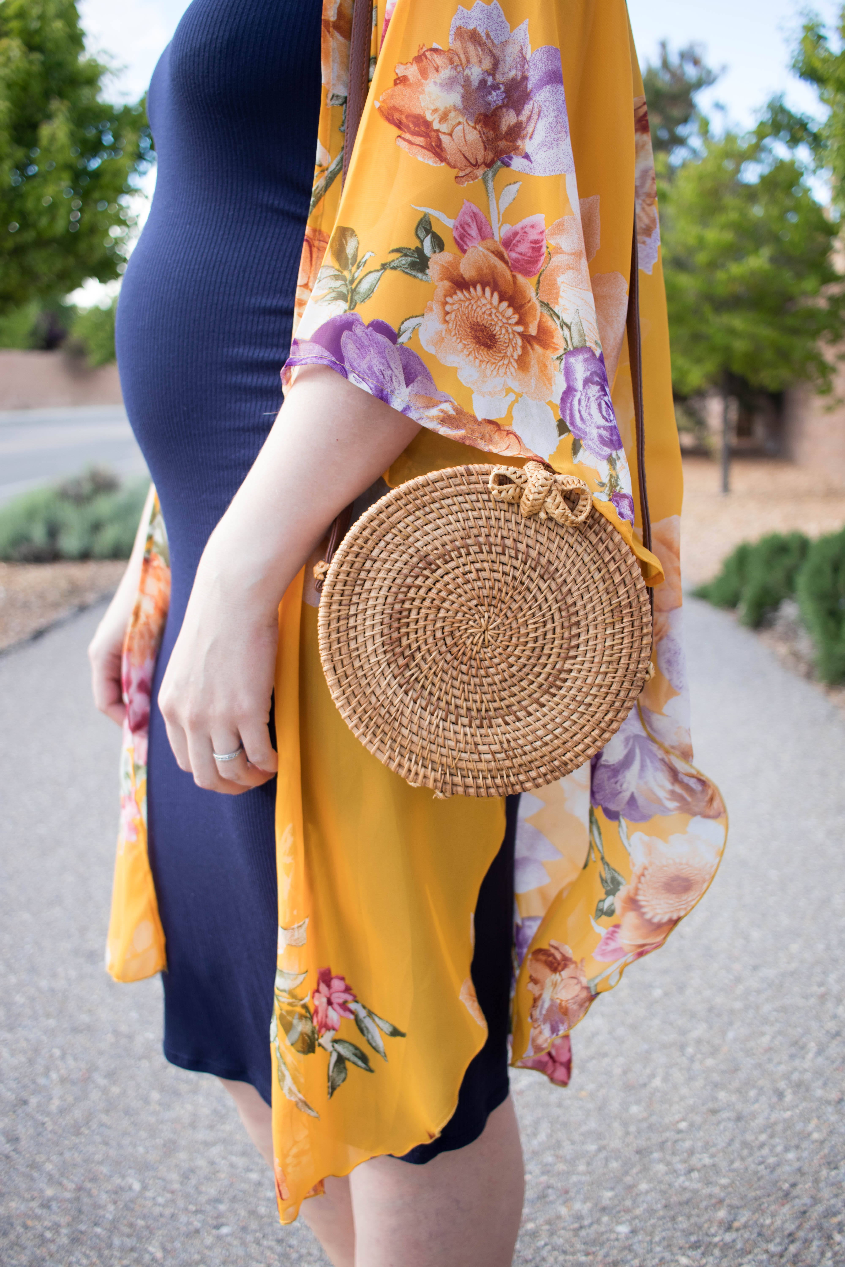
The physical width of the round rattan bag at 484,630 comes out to 8 in.
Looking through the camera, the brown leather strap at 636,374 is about 27 in away.
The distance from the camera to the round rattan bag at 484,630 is 23 in.
